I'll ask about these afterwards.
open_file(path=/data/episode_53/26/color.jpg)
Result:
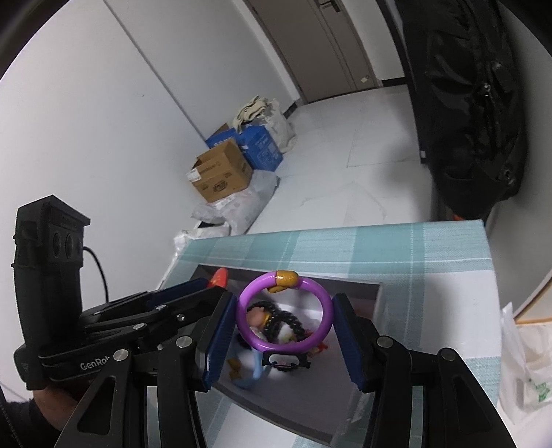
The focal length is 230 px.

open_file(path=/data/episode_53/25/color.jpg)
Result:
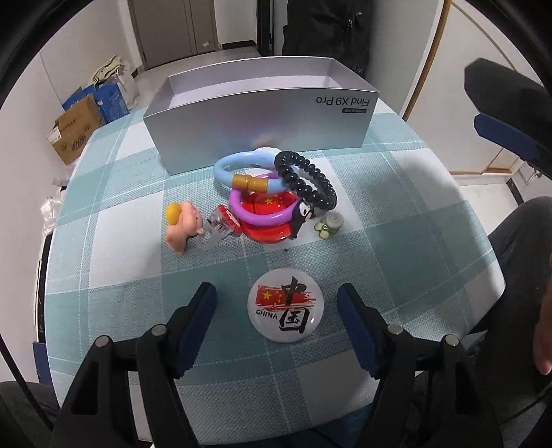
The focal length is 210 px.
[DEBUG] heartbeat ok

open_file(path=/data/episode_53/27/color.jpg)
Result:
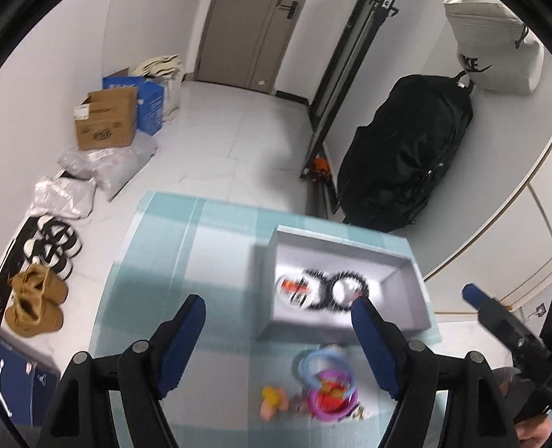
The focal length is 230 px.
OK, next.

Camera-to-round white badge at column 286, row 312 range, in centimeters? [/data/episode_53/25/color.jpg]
11.0 centimetres

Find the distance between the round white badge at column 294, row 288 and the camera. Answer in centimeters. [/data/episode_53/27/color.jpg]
24.2 centimetres

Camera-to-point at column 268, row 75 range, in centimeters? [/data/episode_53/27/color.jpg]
201.3 centimetres

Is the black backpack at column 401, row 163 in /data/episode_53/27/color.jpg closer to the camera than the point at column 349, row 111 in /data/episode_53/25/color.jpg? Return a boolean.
false

